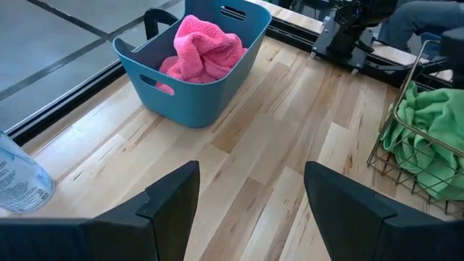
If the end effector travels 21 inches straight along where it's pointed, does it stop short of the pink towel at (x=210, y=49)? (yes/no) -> No.
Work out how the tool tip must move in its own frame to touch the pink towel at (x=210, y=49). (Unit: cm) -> Shift 5.1 centimeters left, 5.2 centimeters up and 33.2 centimeters forward.
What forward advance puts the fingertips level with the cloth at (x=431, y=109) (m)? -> About 0.277 meters along the axis.
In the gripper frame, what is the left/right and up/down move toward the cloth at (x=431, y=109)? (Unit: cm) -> The alignment correction needed for the cloth at (x=431, y=109) in gripper coordinates is 31.5 centimeters right and 4.0 centimeters down.
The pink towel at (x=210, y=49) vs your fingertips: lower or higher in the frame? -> The pink towel at (x=210, y=49) is higher in the frame.
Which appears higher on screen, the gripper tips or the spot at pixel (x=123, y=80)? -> In the image, the spot at pixel (x=123, y=80) appears higher than the gripper tips.
